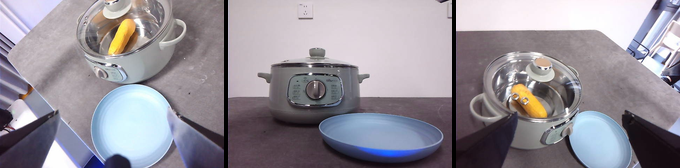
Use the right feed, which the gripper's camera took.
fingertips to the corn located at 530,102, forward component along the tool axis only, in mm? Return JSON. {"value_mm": 244}
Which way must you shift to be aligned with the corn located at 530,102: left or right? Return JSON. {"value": "left"}
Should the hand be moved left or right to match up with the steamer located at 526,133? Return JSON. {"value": "left"}
